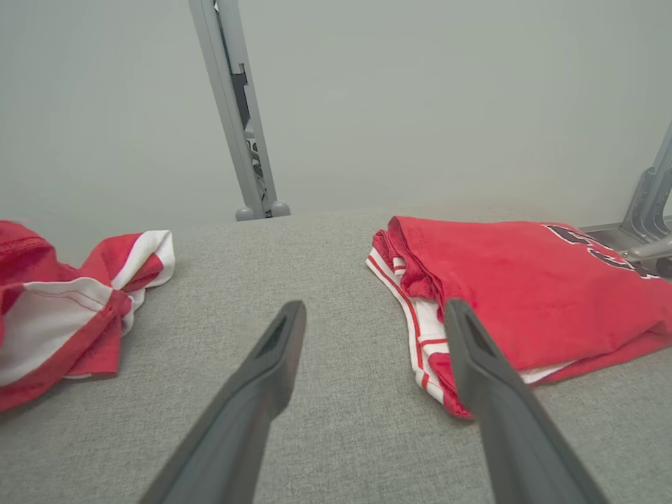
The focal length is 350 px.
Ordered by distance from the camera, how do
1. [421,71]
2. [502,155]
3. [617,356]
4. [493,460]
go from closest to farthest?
[493,460], [617,356], [421,71], [502,155]

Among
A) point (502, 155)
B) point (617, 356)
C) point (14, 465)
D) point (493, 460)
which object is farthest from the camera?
point (502, 155)

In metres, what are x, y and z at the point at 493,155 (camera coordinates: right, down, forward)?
(0.362, -0.221, 0.771)

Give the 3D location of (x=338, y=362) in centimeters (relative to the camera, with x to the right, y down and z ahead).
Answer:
(0.2, 7.1, 22.2)

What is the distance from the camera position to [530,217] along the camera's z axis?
397 mm

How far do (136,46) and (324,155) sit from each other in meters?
0.37

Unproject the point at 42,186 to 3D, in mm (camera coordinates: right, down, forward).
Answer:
(-556, -124, 695)

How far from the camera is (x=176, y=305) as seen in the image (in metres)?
0.28

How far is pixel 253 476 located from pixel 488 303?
7.70 inches

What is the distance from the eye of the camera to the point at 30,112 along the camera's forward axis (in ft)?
2.06

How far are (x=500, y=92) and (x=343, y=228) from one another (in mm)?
551

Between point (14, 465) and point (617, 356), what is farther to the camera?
point (617, 356)

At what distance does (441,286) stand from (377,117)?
560 mm

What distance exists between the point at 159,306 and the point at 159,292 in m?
0.02

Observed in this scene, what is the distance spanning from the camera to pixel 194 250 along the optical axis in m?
0.36

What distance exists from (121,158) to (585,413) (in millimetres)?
787

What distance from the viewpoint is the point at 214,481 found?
0.188 ft

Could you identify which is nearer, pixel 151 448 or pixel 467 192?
pixel 151 448

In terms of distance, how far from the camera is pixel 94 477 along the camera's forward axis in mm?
176

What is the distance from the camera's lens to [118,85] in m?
0.62

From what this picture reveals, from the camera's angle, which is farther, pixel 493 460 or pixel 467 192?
pixel 467 192

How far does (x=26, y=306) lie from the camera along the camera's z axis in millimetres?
203

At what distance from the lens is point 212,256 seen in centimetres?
35.1
